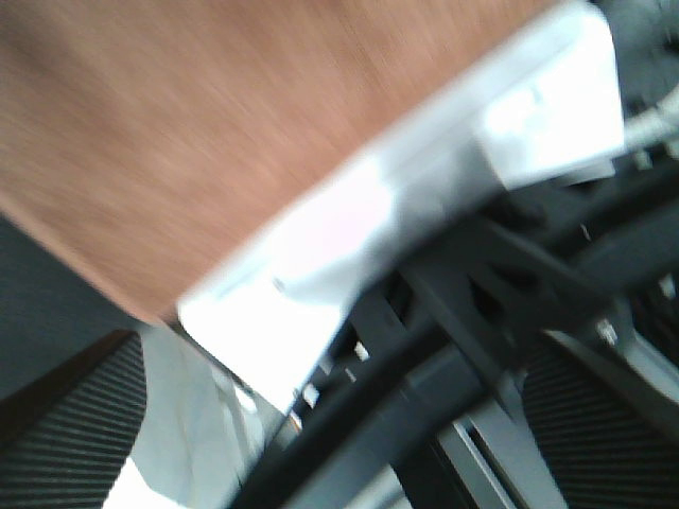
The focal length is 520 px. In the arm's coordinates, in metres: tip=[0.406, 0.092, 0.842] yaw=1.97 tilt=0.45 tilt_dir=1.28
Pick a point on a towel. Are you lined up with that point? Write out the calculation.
Towel: pixel (211, 126)
Spot straight below the gripper: (240, 159)
Gap right in the image ≈ -0.009 m
Gap up in the image ≈ 0.015 m
Image right, in the arm's axes = (cos(yaw), sin(yaw)) = (cos(1.97), sin(1.97)) = (-0.389, 0.921)
Image up, in the arm's axes = (-sin(yaw), cos(yaw)) = (-0.921, -0.389)
Move = gap right × image right + gap up × image up = -0.009 × (-0.389, 0.921) + 0.015 × (-0.921, -0.389) = (-0.010, -0.014) m
Target = tip + move = (0.406, 0.092) + (-0.010, -0.014) = (0.396, 0.078) m
Length of the move = √((-0.010)² + (-0.014)²) = 0.017 m
Lined up (within 0.02 m)? 0.017 < 0.02, so yes
